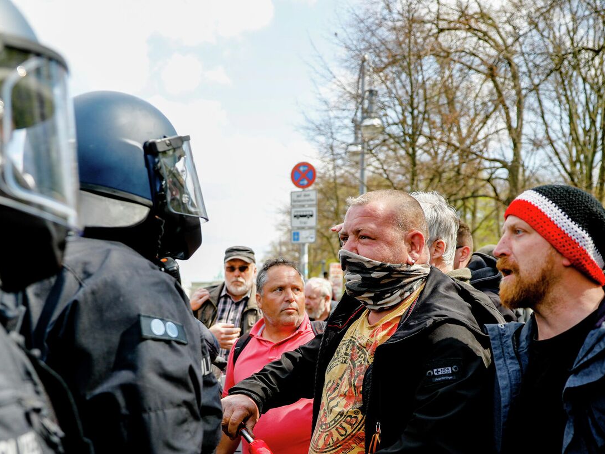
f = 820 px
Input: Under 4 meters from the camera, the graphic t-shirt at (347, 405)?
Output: Yes.
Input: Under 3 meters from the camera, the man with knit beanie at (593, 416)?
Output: Yes.
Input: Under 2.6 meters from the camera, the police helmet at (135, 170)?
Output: Yes.
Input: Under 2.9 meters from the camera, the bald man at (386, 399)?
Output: Yes.
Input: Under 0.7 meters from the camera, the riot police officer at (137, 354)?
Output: No.
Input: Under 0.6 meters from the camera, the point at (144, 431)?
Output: No.
